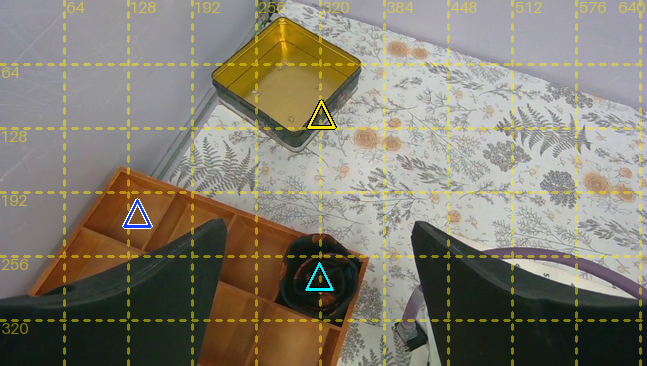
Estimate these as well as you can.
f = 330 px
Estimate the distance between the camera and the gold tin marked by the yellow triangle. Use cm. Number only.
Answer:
48.5
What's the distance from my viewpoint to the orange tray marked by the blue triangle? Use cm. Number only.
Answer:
44.3
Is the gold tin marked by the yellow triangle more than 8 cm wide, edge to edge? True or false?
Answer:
True.
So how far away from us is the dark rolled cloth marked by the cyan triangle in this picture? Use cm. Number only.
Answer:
37.5
